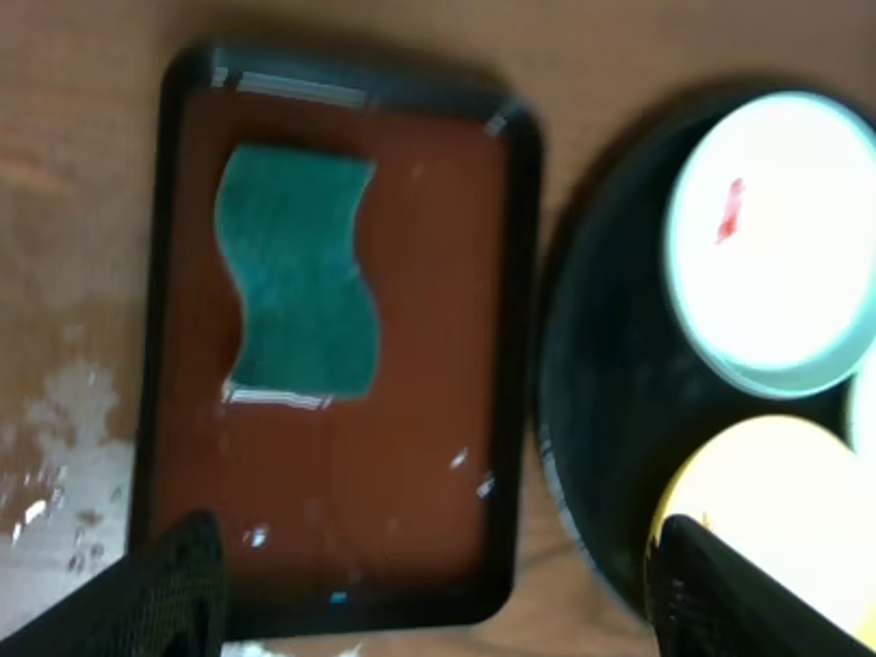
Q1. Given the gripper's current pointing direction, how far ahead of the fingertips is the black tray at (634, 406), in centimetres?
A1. 28.5

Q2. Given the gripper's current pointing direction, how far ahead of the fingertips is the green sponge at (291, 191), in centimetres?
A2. 25.0

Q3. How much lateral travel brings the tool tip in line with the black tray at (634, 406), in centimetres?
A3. right: 11.8

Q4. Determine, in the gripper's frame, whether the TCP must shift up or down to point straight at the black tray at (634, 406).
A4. down

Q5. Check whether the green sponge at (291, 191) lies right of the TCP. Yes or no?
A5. no

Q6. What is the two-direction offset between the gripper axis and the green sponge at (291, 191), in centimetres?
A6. left: 7.0, then down: 2.9

